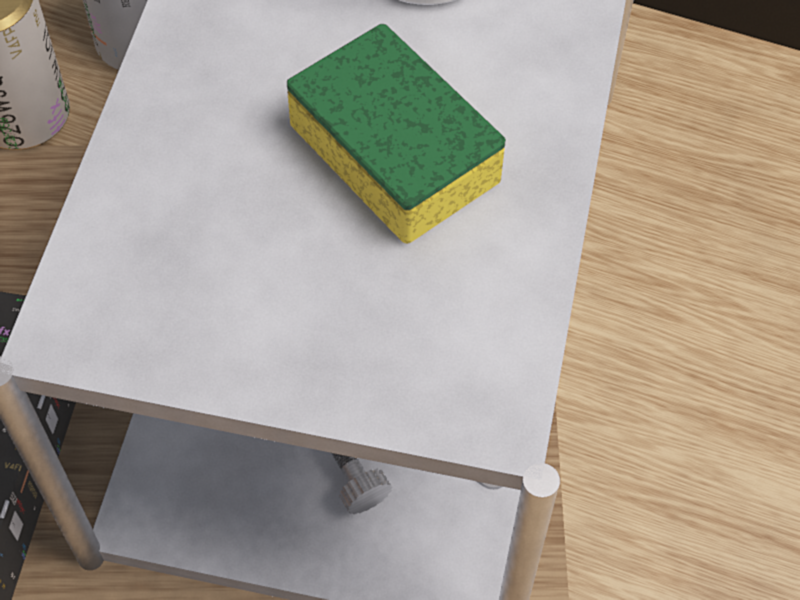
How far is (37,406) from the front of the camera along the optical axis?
794mm

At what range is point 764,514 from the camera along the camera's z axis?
0.82m

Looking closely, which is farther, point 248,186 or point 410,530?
point 410,530

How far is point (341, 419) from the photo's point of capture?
60.1cm

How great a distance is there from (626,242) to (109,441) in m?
0.35

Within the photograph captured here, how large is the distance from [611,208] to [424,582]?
0.29 m

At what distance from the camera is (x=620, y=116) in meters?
0.98

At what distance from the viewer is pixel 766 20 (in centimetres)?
105.9

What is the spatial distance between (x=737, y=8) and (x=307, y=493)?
0.52 meters

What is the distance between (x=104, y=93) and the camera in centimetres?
98.4

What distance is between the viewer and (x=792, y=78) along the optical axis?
3.263 ft

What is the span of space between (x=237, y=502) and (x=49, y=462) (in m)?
0.15

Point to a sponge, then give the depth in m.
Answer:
(395, 132), 0.638 m

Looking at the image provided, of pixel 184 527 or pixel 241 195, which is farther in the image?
pixel 184 527

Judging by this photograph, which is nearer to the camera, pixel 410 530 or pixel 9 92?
pixel 410 530

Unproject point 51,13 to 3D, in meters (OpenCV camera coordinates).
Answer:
(-0.254, -0.209, 1.021)

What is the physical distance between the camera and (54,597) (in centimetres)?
79.6

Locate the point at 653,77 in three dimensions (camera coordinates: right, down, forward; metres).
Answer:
(0.180, -0.158, 0.994)
